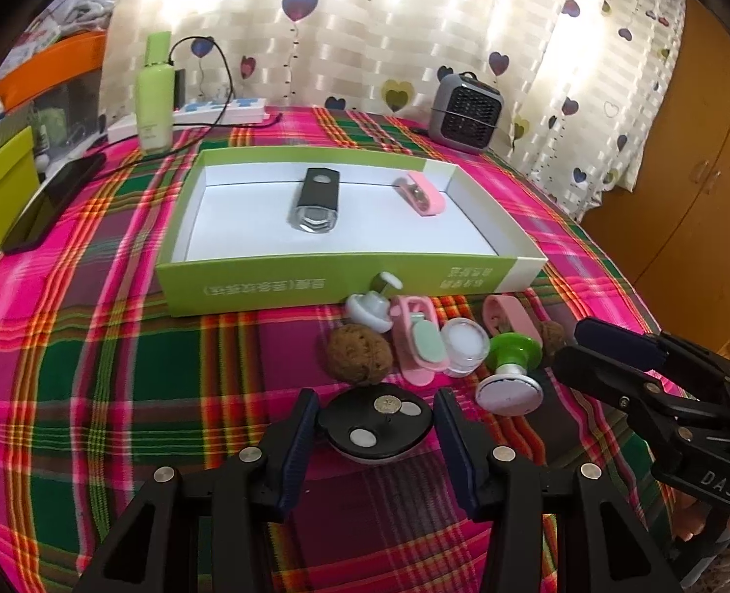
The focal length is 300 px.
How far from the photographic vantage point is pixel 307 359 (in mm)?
139

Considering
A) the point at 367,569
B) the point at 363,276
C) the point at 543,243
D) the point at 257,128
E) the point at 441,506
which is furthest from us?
the point at 257,128

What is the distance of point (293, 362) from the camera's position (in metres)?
0.14

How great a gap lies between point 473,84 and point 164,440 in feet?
1.80

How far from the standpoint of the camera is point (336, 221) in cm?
21.8

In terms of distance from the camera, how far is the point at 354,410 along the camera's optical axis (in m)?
0.11

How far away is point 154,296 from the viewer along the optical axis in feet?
0.46

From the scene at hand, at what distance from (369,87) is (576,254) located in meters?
0.49

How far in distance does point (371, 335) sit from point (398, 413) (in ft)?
0.13

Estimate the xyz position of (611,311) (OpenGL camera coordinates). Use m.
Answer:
(0.256, -0.010, -0.238)

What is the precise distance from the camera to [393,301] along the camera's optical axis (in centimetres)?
15.3

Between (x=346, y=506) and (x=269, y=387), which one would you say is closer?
(x=346, y=506)

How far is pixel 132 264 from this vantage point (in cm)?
15.3

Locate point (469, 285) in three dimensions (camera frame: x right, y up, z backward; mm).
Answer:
(66, 8, -183)

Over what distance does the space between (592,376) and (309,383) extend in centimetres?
12.5

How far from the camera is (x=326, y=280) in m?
0.15

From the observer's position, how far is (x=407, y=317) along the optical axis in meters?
0.14

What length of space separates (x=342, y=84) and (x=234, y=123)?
0.804ft

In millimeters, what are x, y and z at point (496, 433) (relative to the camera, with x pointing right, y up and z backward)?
(66, -68, -130)

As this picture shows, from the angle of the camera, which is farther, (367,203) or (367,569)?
(367,203)

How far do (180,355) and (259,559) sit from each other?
0.11m

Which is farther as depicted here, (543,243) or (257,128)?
(257,128)

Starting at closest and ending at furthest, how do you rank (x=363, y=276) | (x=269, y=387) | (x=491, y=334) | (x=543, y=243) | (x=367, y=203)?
(x=269, y=387)
(x=363, y=276)
(x=491, y=334)
(x=367, y=203)
(x=543, y=243)
